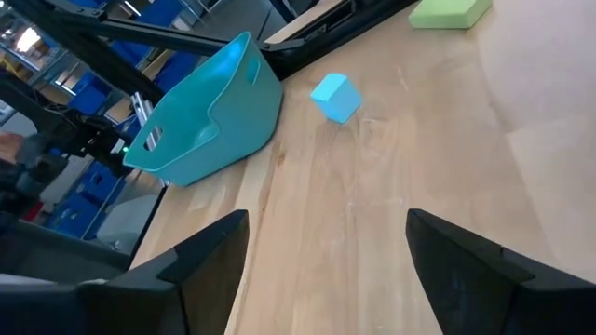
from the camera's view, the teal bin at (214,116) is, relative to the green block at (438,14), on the left.
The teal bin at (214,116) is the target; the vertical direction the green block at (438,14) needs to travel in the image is down.
